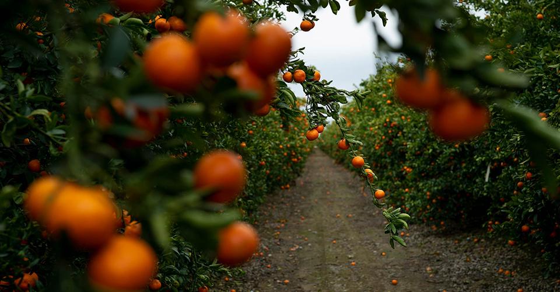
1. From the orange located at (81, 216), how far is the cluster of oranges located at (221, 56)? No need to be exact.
19 cm
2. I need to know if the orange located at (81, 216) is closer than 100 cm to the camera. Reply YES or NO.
YES
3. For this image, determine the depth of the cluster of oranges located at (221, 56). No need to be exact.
54 cm
